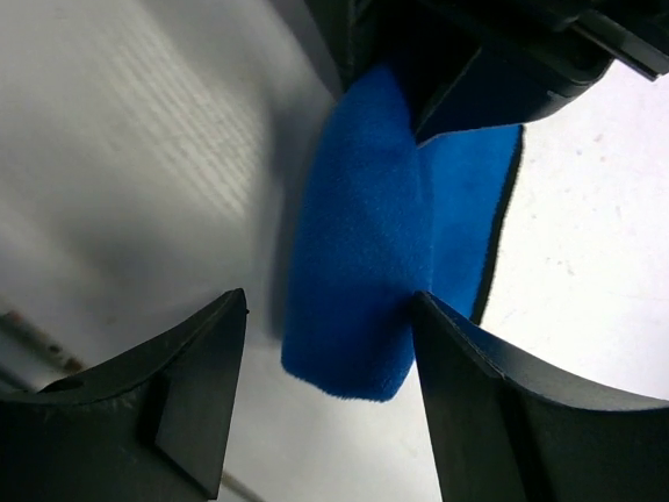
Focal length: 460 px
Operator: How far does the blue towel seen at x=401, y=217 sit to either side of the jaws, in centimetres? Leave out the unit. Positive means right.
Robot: +2.4
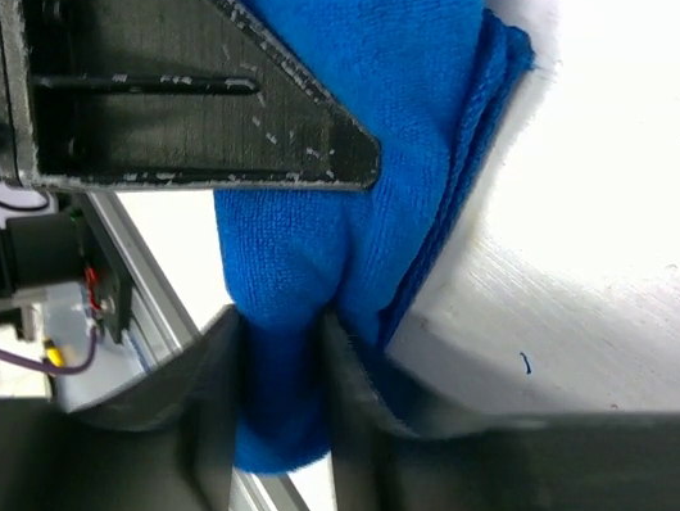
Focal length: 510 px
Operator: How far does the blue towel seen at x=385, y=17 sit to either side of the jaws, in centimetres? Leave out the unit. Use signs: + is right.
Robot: +2.2
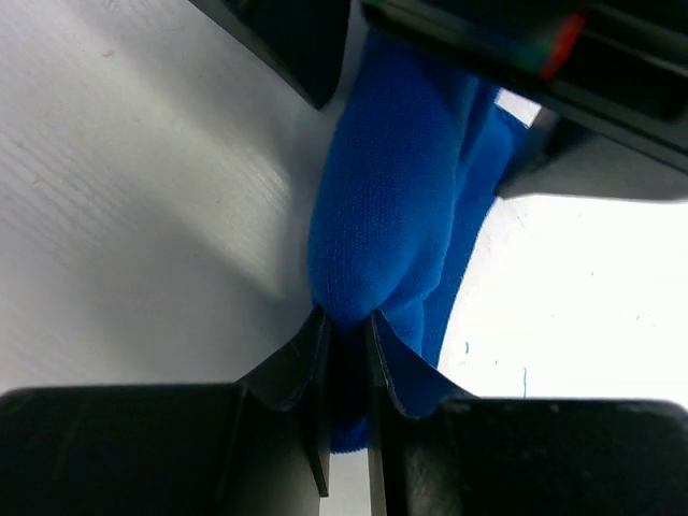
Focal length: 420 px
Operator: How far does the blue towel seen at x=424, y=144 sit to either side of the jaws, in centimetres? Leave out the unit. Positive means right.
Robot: +2.2
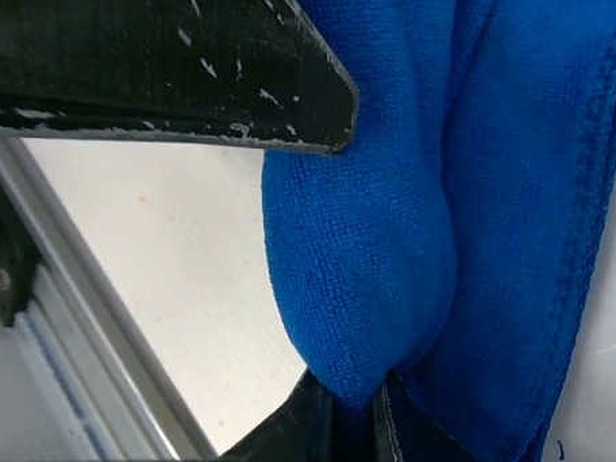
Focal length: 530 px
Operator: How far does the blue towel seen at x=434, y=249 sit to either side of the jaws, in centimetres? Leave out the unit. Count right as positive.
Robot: +1.9
